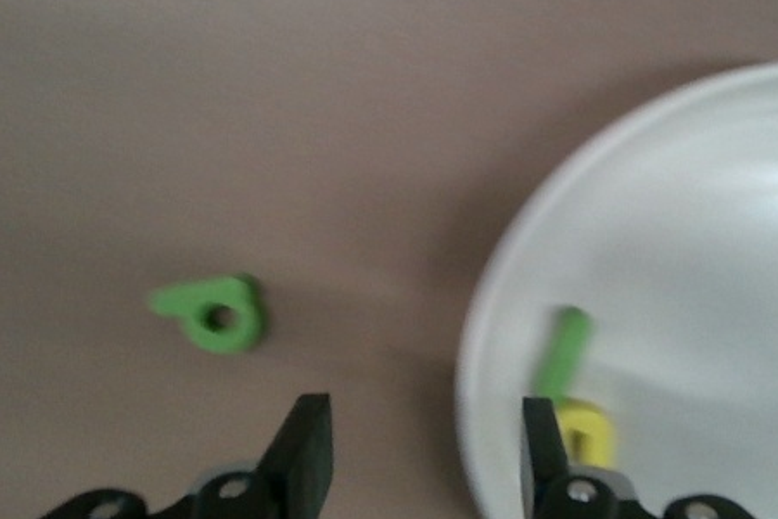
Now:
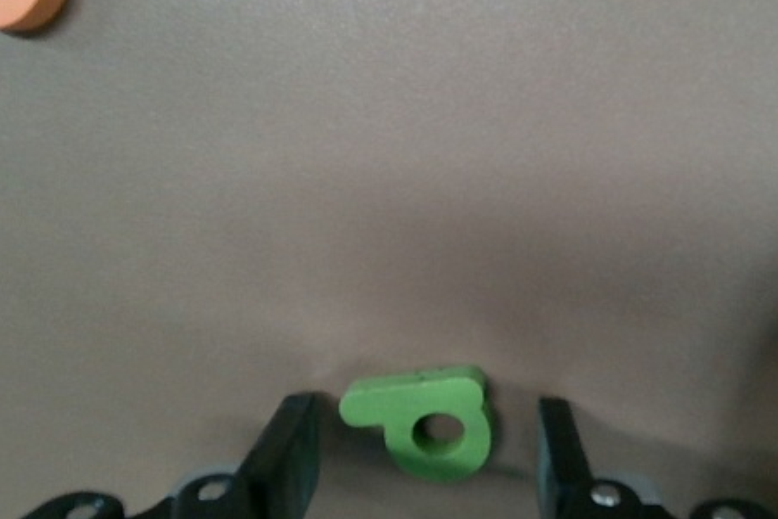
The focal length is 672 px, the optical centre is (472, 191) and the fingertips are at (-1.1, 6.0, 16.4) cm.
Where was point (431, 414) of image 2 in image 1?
[212, 305]
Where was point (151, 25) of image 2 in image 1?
[19, 39]
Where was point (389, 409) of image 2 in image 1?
[182, 302]
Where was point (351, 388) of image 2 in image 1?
[157, 290]
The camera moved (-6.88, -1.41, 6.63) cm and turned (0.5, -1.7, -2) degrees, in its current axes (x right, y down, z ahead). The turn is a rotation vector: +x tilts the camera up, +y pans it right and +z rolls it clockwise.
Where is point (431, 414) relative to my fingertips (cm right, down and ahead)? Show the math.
Match in image 1: (212, 305)
Lens distortion: small
Corrected for the turn = (212, 305) rotated by (-0.5, 1.7, 2) degrees = (230, 301)
Disparity in x = 230 - 431 = -201 px
Pixels from centre = 230 - 472 = -242 px
Depth = (focal length * move right - pixels from centre * move ahead) / disparity = (672 * (-6.88) - (-242) * 6.63) / (-201) = (-4623.36 - (-1604.46)) / (-201) = -3018.9 / (-201) = 15.0 cm
Right of the camera = (x - centre x) * depth / focal length = (431 - 472) * 15.0 / 672 = -0.9 cm
Down from the camera = (y - centre y) * depth / focal length = (414 - 191) * 15.0 / 672 = 5.0 cm
Offset = (right, down, depth) - fingertips = (-0.9, 5.0, 15.0) - (-1.1, 6.0, 16.4) = (0.2, -1.0, -1.4) cm
Would the fingertips close on that exact spot? maybe
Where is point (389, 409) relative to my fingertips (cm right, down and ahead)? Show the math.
Match in image 1: (182, 302)
Lens distortion: small
Corrected for the turn = (182, 302) rotated by (-0.5, 1.7, 2) degrees = (201, 297)
Disparity in x = 201 - 389 = -188 px
Pixels from centre = 201 - 472 = -271 px
Depth = (focal length * move right - pixels from centre * move ahead) / disparity = (672 * (-6.88) - (-271) * 6.63) / (-188) = (-4623.36 - (-1796.73)) / (-188) = -2826.63 / (-188) = 15.0 cm
Right of the camera = (x - centre x) * depth / focal length = (389 - 472) * 15.0 / 672 = -1.9 cm
Down from the camera = (y - centre y) * depth / focal length = (409 - 191) * 15.0 / 672 = 4.9 cm
Offset = (right, down, depth) - fingertips = (-1.9, 4.9, 15.0) - (-1.1, 6.0, 16.4) = (-0.8, -1.1, -1.4) cm
Would the fingertips close on that exact spot? maybe
